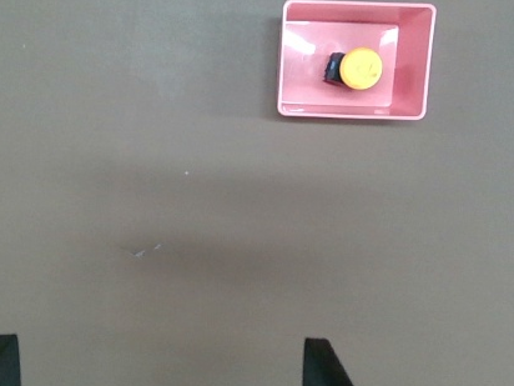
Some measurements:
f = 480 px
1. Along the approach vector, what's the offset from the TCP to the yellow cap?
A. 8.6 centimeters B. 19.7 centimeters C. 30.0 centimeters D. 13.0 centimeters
C.
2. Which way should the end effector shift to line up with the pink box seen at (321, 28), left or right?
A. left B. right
B.
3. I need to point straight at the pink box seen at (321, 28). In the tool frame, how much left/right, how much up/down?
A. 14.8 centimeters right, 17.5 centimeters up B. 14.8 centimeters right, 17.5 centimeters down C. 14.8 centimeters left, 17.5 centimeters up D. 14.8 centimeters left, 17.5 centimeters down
A.
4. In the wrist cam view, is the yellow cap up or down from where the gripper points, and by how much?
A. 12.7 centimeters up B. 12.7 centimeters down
A.
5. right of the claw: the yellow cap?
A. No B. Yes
B.
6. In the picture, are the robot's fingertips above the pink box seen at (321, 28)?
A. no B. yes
A.
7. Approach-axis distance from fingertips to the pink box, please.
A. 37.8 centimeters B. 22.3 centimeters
A.
